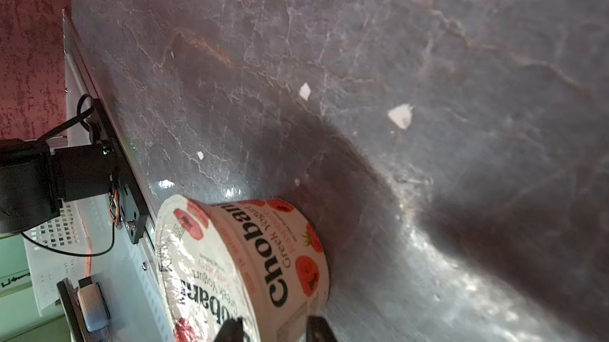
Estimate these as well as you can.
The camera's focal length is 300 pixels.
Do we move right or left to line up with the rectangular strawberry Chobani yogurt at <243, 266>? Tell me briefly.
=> The rectangular strawberry Chobani yogurt at <243, 266> lies to the gripper's left.
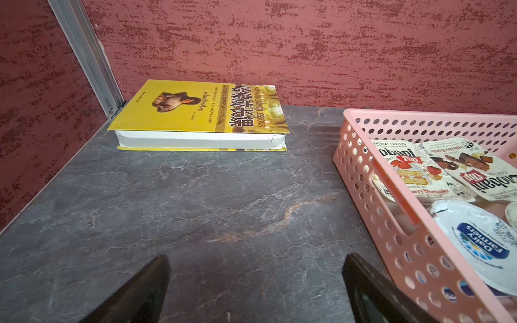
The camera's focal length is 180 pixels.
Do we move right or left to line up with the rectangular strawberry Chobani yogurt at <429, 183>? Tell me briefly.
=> The rectangular strawberry Chobani yogurt at <429, 183> lies to the gripper's right.
